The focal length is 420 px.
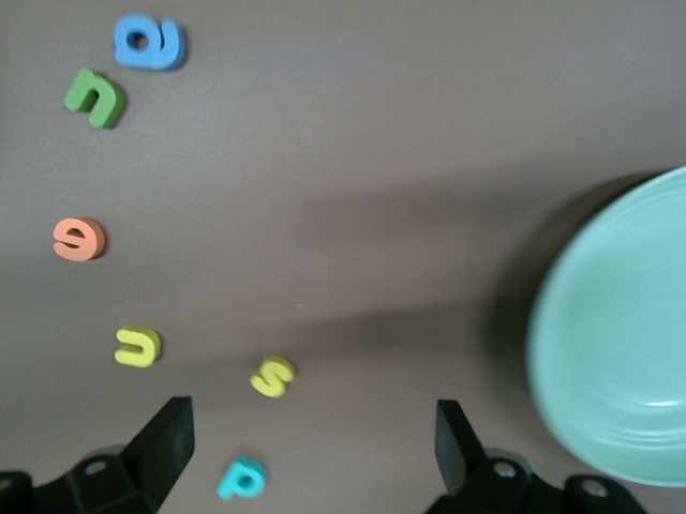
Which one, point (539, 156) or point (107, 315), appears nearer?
point (539, 156)

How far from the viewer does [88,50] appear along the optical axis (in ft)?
0.722

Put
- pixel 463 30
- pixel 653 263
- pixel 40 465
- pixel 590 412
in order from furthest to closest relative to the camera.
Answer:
pixel 40 465, pixel 590 412, pixel 653 263, pixel 463 30

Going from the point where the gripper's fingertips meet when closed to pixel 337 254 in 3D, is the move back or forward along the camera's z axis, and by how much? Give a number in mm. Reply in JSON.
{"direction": "forward", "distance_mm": 82}

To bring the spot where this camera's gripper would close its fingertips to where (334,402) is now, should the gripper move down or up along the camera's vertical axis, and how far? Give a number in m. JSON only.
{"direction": "down", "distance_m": 0.034}

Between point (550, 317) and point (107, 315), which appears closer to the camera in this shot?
point (550, 317)

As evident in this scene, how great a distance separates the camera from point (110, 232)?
24.4cm

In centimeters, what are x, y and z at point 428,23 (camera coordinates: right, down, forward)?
(4.3, -12.3, 21.5)

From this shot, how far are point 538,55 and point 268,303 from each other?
20.5 cm

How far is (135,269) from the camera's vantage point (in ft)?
0.819

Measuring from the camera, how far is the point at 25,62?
0.728 feet

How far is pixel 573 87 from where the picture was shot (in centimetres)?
22.2

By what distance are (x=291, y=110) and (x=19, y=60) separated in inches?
5.81

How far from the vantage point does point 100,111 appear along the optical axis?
0.220 meters

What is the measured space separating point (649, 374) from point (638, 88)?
17.1 centimetres

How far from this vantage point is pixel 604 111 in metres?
0.224

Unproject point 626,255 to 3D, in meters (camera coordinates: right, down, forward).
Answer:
(0.161, -0.002, 0.236)

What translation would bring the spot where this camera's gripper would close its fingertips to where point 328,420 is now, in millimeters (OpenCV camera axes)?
(-1, 47, 110)

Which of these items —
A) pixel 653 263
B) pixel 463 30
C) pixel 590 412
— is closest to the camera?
pixel 463 30

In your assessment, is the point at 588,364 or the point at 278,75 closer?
the point at 278,75

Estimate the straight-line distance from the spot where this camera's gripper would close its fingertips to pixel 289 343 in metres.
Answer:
0.100

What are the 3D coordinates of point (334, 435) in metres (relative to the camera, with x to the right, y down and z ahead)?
(-0.007, 0.118, 0.277)

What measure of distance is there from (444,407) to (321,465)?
17.8 centimetres

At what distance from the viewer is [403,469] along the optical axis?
282mm

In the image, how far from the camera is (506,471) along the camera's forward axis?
102 mm

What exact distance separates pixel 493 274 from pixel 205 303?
0.576ft

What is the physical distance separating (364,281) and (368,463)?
13.0 centimetres
